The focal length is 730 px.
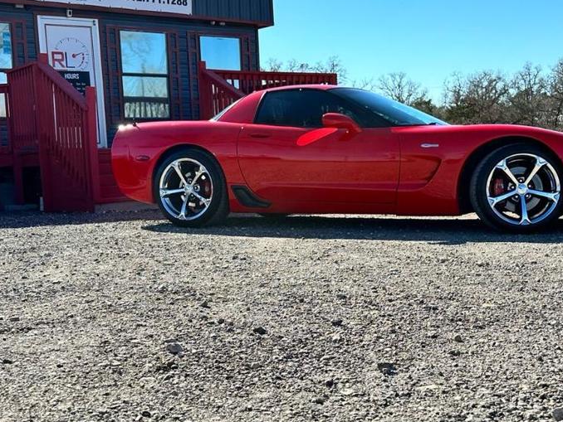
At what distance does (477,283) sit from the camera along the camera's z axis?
3787mm

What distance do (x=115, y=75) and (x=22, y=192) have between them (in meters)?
3.17

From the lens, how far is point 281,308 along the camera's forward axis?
3367 millimetres

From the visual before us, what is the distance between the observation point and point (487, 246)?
16.3 feet

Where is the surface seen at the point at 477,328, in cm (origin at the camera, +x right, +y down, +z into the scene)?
(81, 48, 297)

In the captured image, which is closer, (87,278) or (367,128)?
(87,278)

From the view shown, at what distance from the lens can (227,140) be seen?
661 cm

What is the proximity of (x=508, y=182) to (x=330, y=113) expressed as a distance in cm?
162

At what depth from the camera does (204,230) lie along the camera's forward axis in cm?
652

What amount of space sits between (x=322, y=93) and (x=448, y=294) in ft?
11.2

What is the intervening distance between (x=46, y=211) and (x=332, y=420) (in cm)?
806

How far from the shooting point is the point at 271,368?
8.49 feet

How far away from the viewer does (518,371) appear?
247 centimetres

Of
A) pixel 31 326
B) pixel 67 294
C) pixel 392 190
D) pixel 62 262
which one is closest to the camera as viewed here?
pixel 31 326

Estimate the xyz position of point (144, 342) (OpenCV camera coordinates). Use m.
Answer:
(-0.55, 0.53, 2.89)

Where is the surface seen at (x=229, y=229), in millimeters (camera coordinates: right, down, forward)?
(-467, 165, 6552)

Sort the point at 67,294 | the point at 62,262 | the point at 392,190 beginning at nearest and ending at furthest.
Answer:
the point at 67,294, the point at 62,262, the point at 392,190

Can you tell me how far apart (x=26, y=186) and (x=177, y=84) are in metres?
3.59

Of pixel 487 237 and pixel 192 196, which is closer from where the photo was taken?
pixel 487 237

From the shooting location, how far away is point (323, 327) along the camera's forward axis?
10.0ft

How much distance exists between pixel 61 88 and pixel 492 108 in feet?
129

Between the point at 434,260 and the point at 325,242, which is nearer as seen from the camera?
the point at 434,260

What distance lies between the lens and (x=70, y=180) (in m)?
9.25
